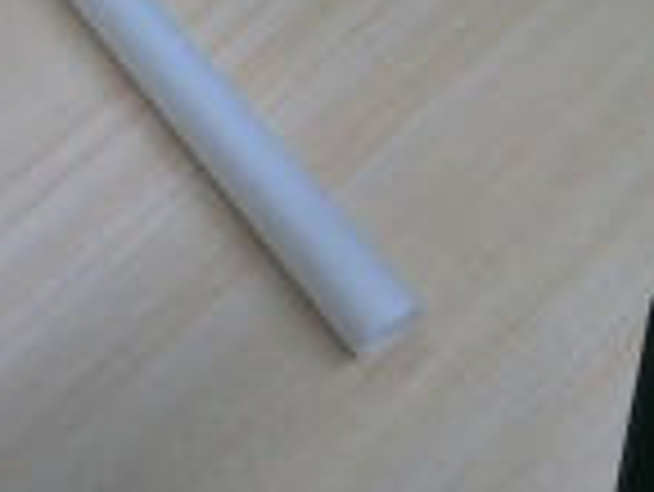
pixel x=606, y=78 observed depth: 0.194 meters
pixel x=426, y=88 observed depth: 0.183 meters
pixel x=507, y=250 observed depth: 0.166 meters
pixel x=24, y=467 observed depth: 0.128 meters
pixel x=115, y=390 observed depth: 0.137 meters
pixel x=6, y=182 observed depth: 0.152 meters
